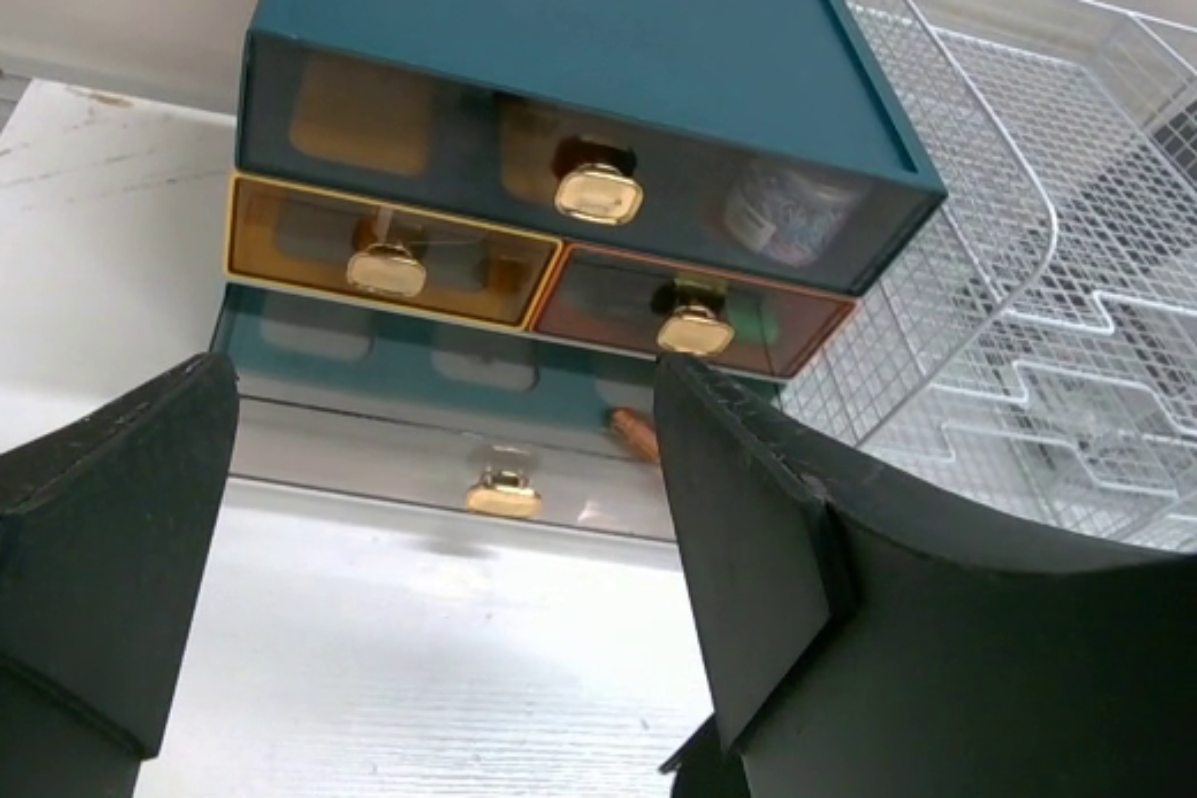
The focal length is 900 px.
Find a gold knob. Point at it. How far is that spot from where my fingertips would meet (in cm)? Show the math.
Where the fingertips would meet: pixel (438, 371), depth ≈ 14.9 cm
Gold knob: pixel (597, 192), depth ≈ 40.8 cm
Forward = object depth − fingertip depth = 40.8 − 14.9 = 25.9 cm
Right of the fingertips ≈ 6.2 cm
Down from the fingertips ≈ -5.3 cm
Distance = √(forward² + right² + down²) = √(25.9² + 6.2² + (-5.3)²) = 27.2 cm
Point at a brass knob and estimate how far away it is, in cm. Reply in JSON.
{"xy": [694, 330], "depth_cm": 47.4}
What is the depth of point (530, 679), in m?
0.446
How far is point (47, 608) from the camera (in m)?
0.085
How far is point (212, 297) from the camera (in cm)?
55.7
